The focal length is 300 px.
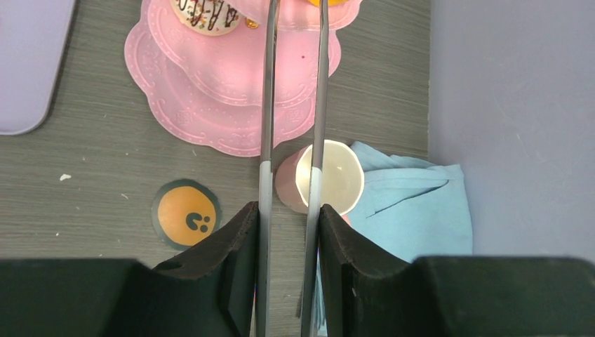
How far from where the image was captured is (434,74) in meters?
0.535

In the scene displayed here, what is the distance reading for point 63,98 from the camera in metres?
0.345

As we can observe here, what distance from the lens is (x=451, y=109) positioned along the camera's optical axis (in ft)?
1.668

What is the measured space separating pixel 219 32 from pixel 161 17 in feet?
0.172

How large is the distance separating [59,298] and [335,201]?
33.6 centimetres

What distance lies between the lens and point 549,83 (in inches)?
14.82

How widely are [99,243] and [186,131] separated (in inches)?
6.36

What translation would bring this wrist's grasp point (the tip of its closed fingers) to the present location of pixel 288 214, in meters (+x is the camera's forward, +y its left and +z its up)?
(0.274, 0.004, -0.041)

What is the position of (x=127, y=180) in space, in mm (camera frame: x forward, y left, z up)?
(359, 198, -9)

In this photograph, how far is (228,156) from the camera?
15.86 inches

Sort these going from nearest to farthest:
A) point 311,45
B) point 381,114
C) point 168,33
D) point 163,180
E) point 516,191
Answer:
point 168,33 < point 311,45 < point 163,180 < point 516,191 < point 381,114

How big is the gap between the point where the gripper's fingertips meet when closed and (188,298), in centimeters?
10.2

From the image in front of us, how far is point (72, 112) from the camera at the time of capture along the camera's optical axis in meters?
0.346

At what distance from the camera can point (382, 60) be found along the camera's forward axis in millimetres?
505

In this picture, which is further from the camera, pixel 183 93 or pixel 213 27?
pixel 183 93

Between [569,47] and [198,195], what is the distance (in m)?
0.485

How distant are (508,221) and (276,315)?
340mm

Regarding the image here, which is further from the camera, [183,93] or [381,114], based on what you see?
[381,114]

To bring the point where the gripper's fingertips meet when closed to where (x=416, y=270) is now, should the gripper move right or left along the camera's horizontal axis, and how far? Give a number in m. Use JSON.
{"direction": "right", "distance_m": 0.018}

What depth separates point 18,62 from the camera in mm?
332

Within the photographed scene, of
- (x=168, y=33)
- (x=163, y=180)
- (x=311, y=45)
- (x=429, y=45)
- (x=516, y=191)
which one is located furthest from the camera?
(x=429, y=45)

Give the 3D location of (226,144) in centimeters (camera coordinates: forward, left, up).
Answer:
(38.8, 8.5, 3.6)

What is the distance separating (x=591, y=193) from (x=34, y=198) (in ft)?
1.997

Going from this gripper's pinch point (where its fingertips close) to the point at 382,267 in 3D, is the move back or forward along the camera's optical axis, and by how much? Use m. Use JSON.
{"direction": "back", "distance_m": 0.077}

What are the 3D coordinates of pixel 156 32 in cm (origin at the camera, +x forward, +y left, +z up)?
(26.9, 12.3, 12.5)

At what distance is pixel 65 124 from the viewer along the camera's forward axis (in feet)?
1.126

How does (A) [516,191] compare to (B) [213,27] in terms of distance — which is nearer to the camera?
(B) [213,27]
